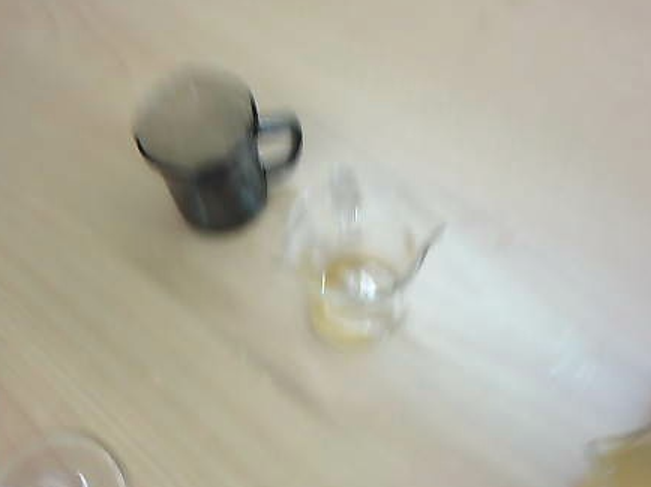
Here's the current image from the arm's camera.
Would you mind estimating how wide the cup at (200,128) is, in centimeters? 7.6
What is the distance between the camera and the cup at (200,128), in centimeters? 35.1
